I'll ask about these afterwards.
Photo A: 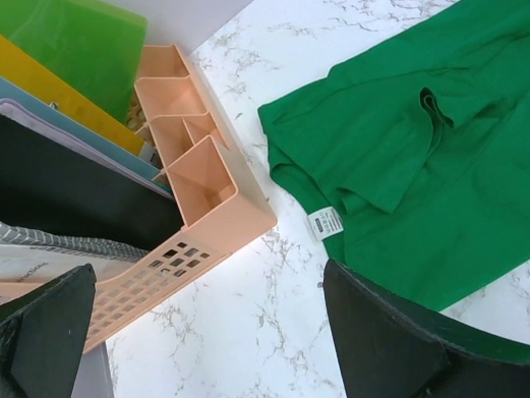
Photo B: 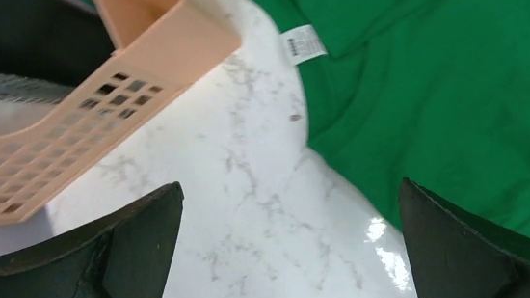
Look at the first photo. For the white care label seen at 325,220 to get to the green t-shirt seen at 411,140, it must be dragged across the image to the right.
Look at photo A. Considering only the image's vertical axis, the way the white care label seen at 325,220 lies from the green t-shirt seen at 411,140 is down.
